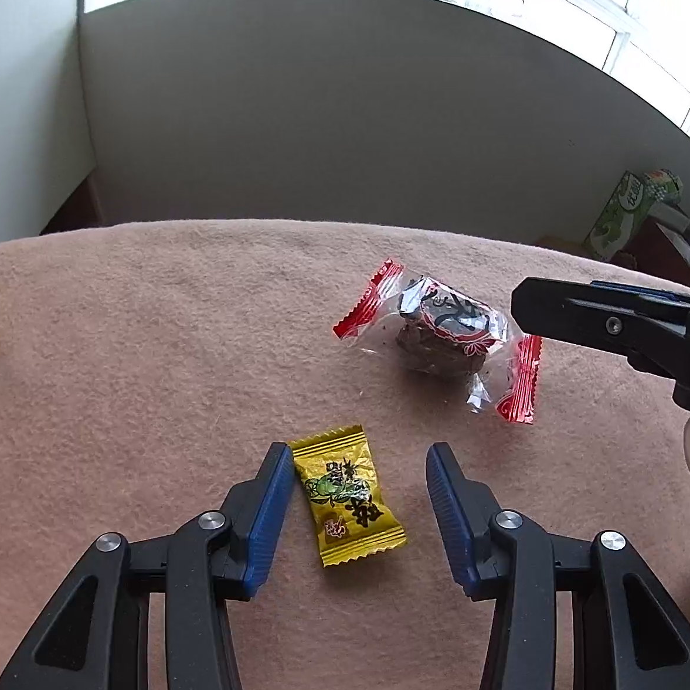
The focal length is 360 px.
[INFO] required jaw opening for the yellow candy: 2.3 cm
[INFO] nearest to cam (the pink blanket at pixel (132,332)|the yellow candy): the yellow candy
